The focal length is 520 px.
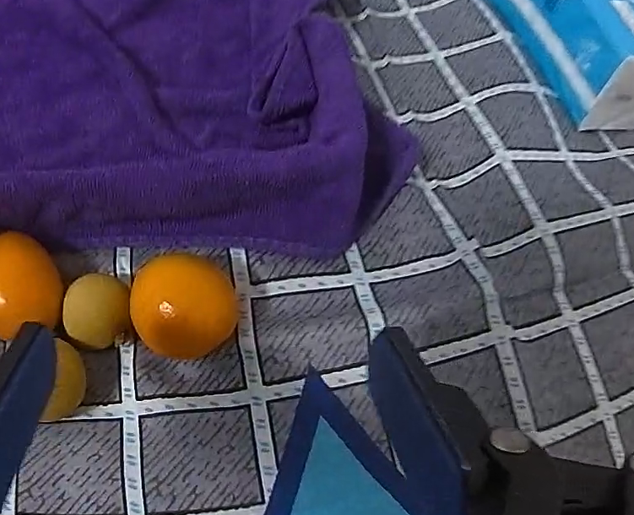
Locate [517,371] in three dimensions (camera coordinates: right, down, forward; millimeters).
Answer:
(71, 41, 171)

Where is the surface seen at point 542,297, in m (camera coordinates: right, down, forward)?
(0.087, 0.017, 0.186)

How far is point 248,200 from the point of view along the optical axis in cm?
17.0

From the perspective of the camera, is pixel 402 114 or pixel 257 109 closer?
pixel 257 109

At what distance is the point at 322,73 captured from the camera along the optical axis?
0.643ft

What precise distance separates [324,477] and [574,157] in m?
0.184

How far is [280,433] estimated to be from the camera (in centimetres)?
15.9

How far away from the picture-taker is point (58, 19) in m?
0.238

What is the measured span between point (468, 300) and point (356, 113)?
78 mm

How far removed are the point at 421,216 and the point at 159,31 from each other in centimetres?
16.3

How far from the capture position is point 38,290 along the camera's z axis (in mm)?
151

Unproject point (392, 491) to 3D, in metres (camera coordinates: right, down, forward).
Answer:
(0.026, 0.073, 0.152)

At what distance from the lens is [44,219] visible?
16.4cm

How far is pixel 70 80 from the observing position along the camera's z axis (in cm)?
22.0

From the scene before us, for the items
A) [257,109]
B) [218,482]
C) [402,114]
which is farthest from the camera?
[402,114]

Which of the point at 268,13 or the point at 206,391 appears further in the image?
the point at 268,13

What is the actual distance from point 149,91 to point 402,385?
0.181m

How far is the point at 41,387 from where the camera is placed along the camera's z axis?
92 millimetres

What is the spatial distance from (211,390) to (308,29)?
150 millimetres

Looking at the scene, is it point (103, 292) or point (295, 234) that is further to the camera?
point (295, 234)

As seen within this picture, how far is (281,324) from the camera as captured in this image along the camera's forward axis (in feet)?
0.574

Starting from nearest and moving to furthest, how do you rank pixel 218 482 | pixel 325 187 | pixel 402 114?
pixel 218 482 → pixel 325 187 → pixel 402 114

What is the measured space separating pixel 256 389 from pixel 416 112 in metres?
0.148
